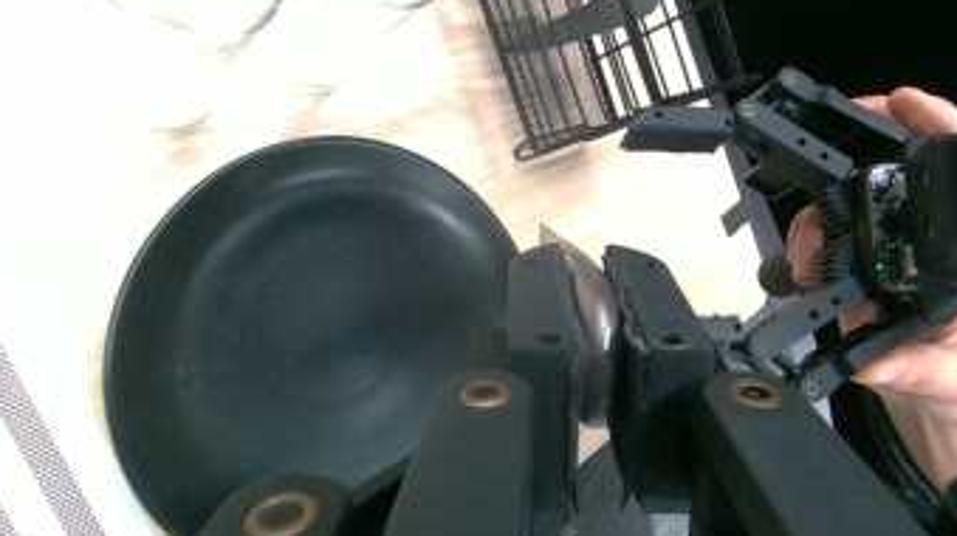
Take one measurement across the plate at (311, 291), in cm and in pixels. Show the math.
Actual span ≈ 19.8 cm
Opposite edges: (156, 519), (414, 155)
Apparent span = √((414 - 156)² + (519 - 155)²) = 446 px
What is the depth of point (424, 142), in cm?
37.1
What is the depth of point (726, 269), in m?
0.548
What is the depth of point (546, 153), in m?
0.391
